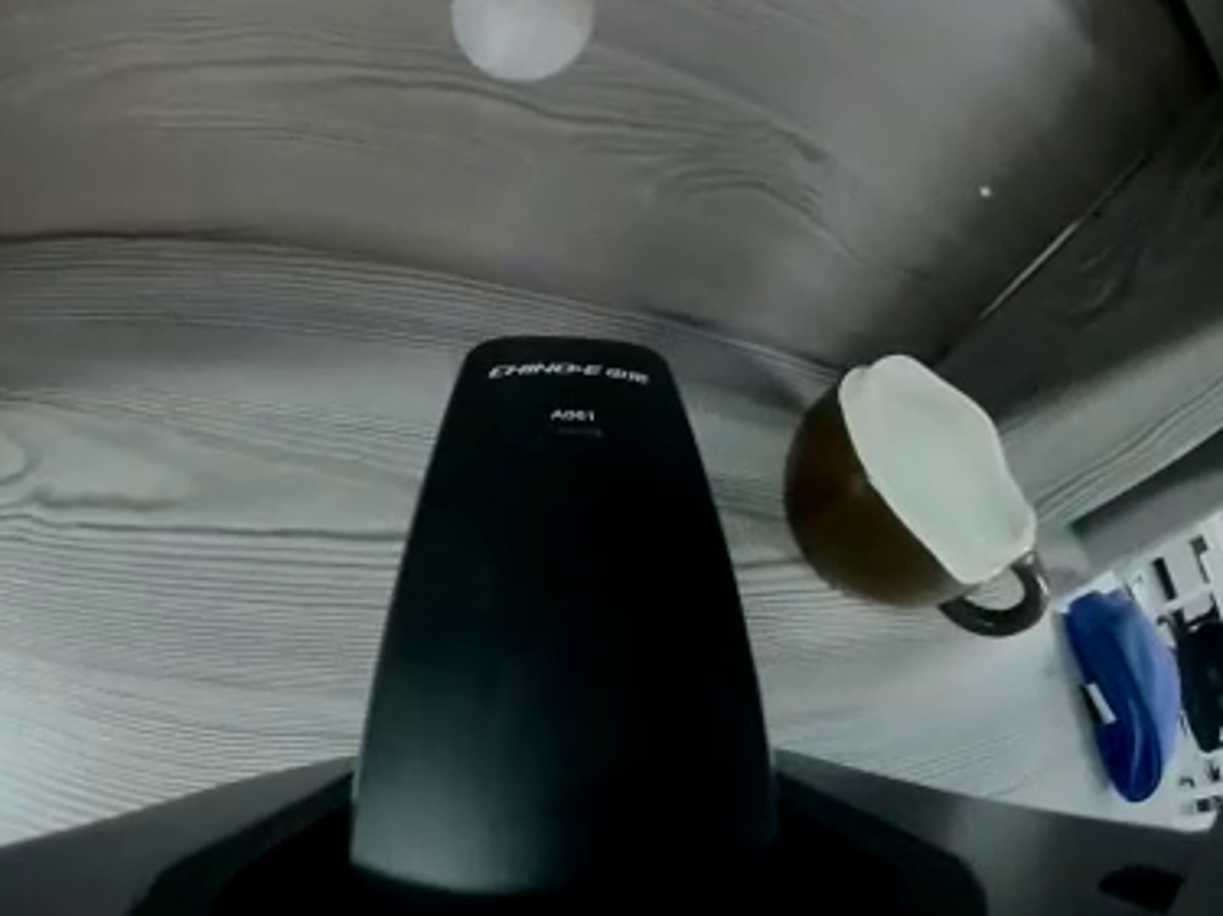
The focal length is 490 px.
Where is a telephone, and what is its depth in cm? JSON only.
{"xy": [562, 620], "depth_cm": 10.1}
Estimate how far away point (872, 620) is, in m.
0.195
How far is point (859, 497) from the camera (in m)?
0.159
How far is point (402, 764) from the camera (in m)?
0.087
